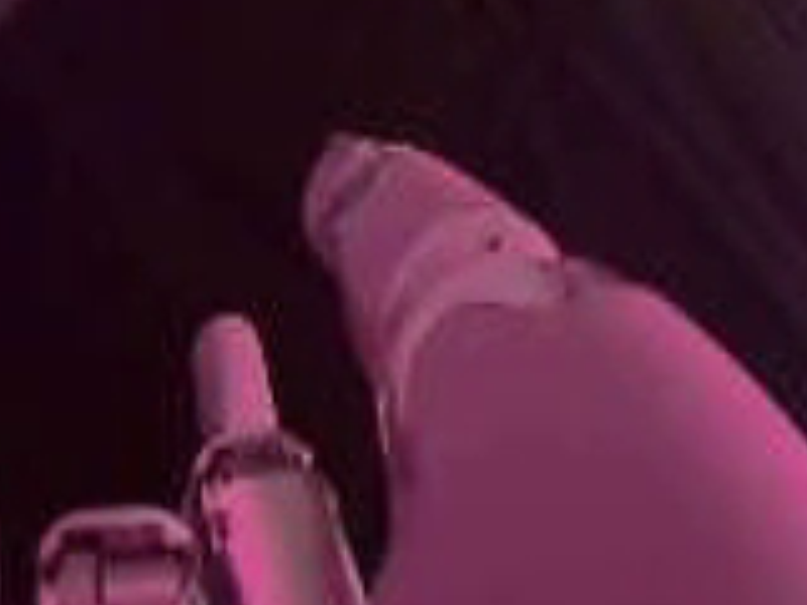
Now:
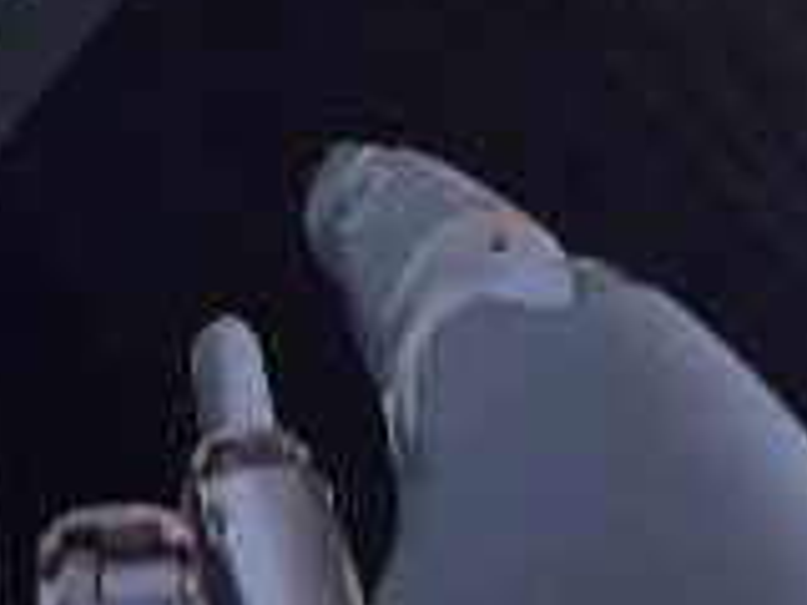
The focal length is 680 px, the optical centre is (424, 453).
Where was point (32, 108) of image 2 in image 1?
out of view
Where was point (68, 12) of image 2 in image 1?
out of view
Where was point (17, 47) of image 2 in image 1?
out of view
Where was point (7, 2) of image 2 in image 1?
out of view
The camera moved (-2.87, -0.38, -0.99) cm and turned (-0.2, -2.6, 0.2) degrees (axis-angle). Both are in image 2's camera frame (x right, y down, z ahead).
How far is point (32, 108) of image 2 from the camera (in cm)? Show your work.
Same point in image 1: out of view, so can't triangulate
Depth by eye ≈ 27.4 cm
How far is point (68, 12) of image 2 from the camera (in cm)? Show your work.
Same point in image 1: out of view, so can't triangulate
Depth by eye ≈ 26.0 cm
